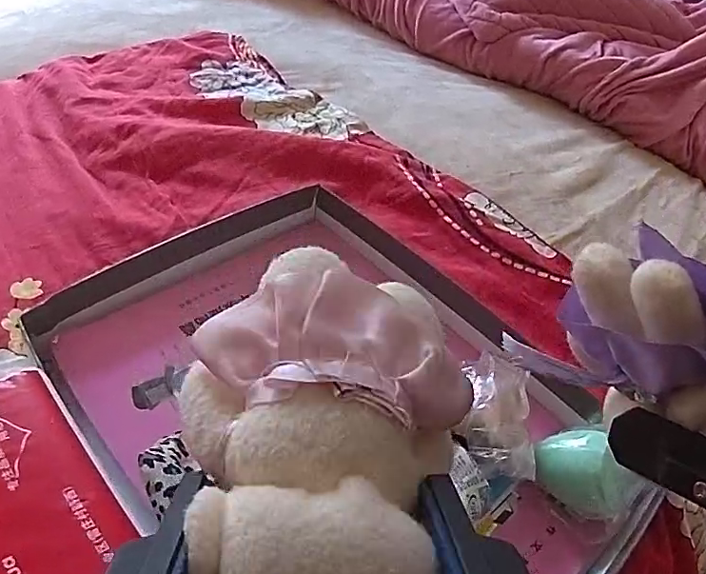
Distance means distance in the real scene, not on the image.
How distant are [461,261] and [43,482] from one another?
313mm

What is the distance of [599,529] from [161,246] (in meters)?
0.293

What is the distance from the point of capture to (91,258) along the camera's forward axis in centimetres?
36.8

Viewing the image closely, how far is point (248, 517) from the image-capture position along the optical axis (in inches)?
3.51

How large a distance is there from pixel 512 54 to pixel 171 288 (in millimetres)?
516

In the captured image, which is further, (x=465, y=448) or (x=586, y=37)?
(x=586, y=37)

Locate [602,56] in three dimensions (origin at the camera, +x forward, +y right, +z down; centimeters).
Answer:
(62.0, 30.1, -28.1)

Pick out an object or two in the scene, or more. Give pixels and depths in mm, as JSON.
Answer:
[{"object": "pink quilt", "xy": [562, 8], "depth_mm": 680}, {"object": "pink dress", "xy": [316, 327], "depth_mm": 121}, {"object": "shallow grey tray", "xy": [172, 259], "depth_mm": 349}, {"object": "red tissue pack", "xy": [12, 482], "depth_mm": 168}]

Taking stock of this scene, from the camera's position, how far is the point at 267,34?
705mm

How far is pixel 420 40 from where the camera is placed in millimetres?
718

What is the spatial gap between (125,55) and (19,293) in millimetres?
377

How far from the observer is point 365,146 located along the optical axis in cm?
47.0

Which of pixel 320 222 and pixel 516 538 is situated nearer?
pixel 516 538

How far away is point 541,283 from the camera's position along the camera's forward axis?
1.309ft

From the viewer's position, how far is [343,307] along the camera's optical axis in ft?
0.417

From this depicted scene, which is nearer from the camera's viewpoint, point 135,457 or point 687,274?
point 687,274

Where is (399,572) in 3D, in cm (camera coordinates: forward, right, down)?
(8.5, 0.8, 4.5)

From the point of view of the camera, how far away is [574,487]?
0.260 m
